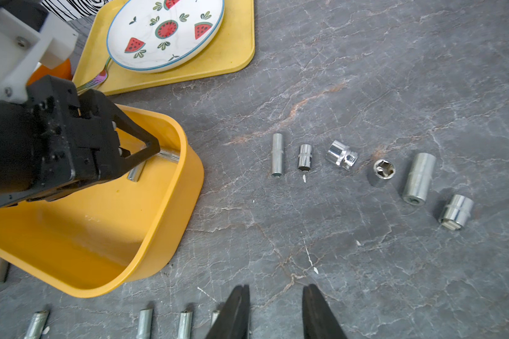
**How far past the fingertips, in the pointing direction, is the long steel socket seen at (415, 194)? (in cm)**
10.8 cm.

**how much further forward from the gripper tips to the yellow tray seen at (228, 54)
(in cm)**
29.9 cm.

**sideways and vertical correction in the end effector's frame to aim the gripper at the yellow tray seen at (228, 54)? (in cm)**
7.4 cm to the left / 10.1 cm up.

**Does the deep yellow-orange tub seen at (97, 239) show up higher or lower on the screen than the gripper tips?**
Higher.

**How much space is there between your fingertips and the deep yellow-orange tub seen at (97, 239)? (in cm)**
26.3 cm.

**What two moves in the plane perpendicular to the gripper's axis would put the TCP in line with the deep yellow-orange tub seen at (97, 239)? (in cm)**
21.3 cm to the left / 8.6 cm down.

